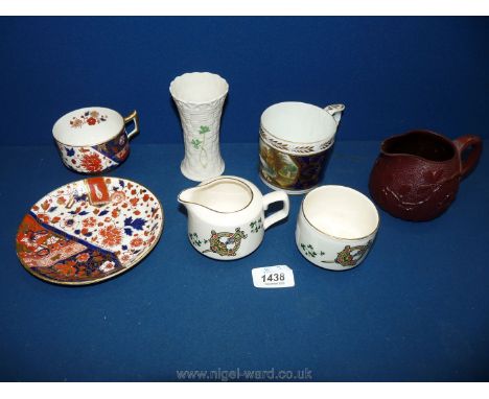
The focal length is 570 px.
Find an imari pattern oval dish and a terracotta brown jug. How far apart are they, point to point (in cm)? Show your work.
Imari pattern oval dish: pixel (89, 231), depth ~ 59.4 cm
Terracotta brown jug: pixel (421, 172), depth ~ 56.0 cm
Offset across the image ~ 34.2 cm
Depth offset = 59.4 - 56.0 = 3.4 cm
Total distance = sqrt(offset across the image**2 + depth offset**2) = sqrt(34.2**2 + 3.4**2) = 34.4 cm
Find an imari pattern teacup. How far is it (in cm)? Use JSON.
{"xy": [94, 139], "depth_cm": 65.1}
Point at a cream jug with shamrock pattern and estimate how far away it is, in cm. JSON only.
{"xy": [229, 216], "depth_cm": 52.3}
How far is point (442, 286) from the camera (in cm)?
56.0
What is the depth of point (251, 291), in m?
0.55
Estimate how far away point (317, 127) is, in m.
0.64
